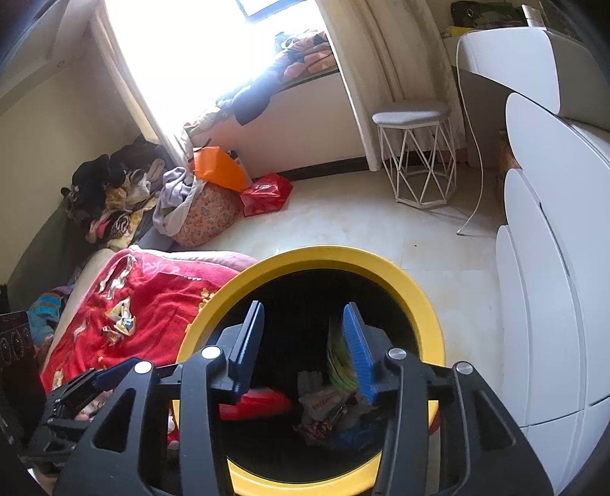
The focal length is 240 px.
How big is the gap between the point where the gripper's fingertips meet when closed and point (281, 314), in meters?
0.19

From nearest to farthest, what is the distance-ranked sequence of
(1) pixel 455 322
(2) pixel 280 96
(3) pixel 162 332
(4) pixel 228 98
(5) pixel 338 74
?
(3) pixel 162 332, (1) pixel 455 322, (5) pixel 338 74, (2) pixel 280 96, (4) pixel 228 98

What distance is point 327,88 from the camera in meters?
1.07

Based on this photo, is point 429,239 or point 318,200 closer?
point 429,239

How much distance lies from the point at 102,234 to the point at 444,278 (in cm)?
219.0

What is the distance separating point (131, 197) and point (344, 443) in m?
1.98

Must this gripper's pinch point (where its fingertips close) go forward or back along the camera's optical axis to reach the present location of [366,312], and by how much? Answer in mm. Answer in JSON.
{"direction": "forward", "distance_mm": 133}

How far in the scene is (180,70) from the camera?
55.96 inches

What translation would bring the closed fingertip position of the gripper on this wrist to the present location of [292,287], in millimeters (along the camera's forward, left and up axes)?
(166, 15, -10)

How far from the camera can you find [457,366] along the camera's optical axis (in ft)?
0.21

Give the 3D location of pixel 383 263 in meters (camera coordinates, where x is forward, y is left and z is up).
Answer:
(0.224, -0.080, -0.013)

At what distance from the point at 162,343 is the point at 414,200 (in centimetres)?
110.6

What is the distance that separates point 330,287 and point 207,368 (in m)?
0.22

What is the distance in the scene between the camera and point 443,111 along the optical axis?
675 mm

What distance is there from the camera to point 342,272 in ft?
0.85

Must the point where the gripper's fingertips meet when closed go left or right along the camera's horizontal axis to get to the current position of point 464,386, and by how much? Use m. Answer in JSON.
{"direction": "right", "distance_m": 0.053}

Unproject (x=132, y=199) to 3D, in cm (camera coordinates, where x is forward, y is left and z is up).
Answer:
(145.7, 135.4, 40.2)

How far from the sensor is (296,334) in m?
0.34

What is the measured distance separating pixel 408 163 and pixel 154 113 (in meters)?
1.89

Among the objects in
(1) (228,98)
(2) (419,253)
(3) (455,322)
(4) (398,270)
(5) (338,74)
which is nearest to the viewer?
(4) (398,270)

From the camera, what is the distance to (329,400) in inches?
12.59

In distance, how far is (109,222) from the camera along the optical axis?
136.1 cm

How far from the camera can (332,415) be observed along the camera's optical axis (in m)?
0.30

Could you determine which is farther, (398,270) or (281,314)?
(281,314)

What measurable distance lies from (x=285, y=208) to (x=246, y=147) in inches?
22.77

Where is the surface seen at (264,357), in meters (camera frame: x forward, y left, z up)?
(0.326, 0.059, -0.161)

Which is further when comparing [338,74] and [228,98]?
[228,98]
